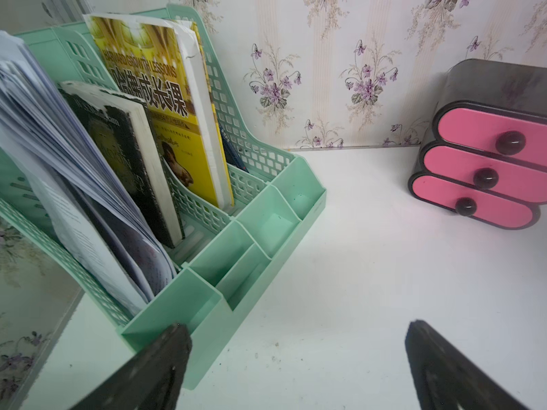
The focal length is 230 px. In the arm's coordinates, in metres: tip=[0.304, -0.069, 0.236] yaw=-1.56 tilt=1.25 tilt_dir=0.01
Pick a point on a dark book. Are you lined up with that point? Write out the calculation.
Dark book: at (123, 160)
Going straight down, the gripper lands at: (301, 402)
Gap right in the picture ≈ -0.235 m
Gap up in the picture ≈ 0.225 m
Picture right, in the arm's axes = (cos(yaw), sin(yaw)) = (cos(-1.56), sin(-1.56)) = (0.011, -1.000)
Picture up, in the arm's axes = (-sin(yaw), cos(yaw)) = (1.000, 0.011)
Move = gap right * picture right + gap up * picture up = -0.235 * (0.011, -1.000) + 0.225 * (1.000, 0.011) = (0.222, 0.237) m
Target = tip + move = (0.304, -0.069) + (0.222, 0.237) = (0.526, 0.168) m
Distance to move = sqrt(0.222^2 + 0.237^2) = 0.325 m
Lined up (within 0.02 m)? 0.325 >= 0.02, so no
